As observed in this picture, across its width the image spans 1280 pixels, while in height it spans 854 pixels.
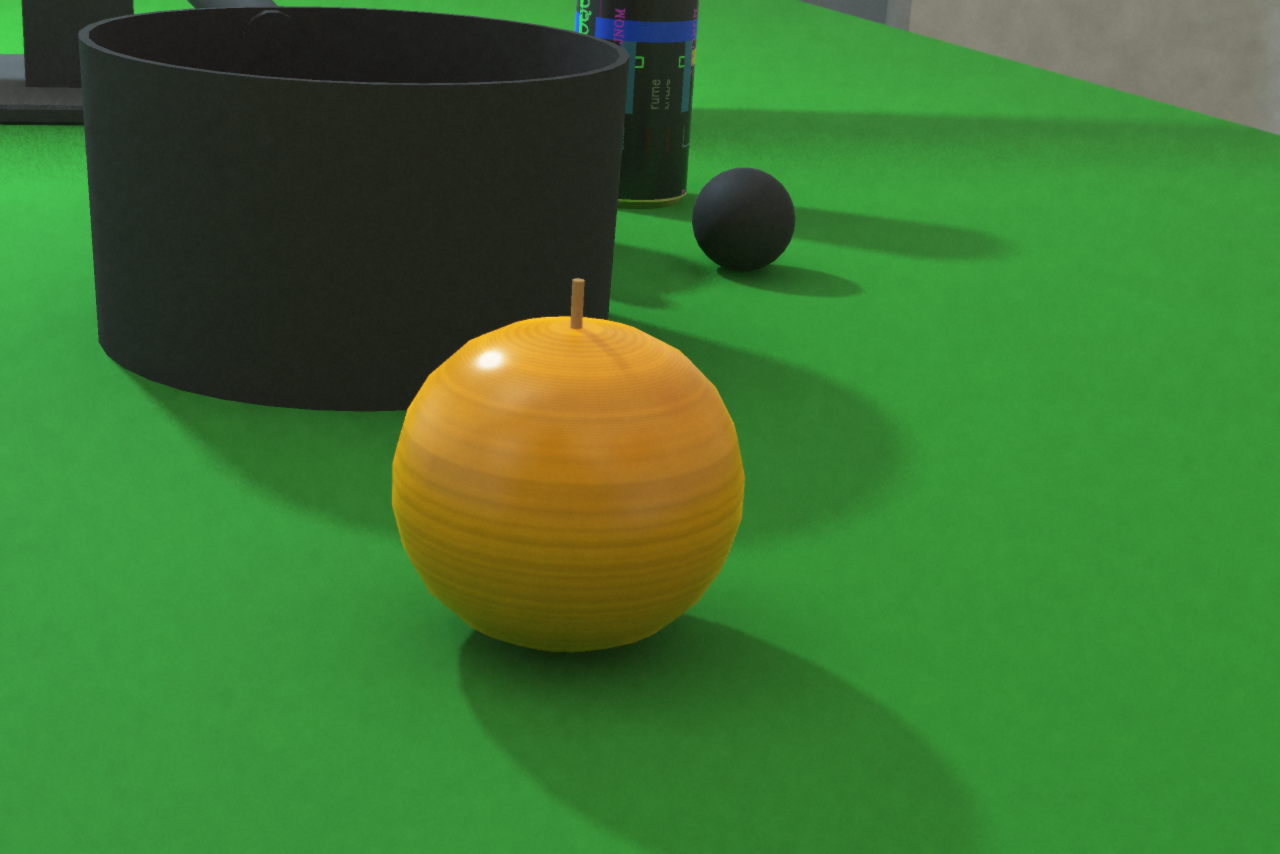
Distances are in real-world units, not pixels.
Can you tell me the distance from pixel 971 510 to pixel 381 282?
17.6 cm

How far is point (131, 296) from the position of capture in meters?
0.555

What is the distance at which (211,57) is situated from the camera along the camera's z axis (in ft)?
2.118

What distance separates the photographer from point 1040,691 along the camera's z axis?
1.301 ft

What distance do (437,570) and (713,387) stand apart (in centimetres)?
7.0

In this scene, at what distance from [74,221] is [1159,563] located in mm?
460

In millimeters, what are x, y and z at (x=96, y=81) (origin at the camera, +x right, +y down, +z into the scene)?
(-158, -101, 545)

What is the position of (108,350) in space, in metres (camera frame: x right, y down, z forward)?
(-0.164, -0.024, 0.577)

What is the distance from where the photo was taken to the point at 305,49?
26.14 inches

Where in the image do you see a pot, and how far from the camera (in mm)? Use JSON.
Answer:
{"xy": [340, 192], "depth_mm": 519}

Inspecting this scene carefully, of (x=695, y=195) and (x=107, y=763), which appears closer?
(x=107, y=763)

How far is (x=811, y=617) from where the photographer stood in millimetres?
425

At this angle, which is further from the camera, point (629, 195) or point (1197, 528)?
point (629, 195)

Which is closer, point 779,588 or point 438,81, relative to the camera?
point 779,588

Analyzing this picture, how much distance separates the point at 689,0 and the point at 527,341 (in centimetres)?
44.9

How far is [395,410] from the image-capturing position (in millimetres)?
545

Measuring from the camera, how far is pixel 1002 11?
10.138 feet

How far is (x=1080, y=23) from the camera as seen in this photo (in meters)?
3.085
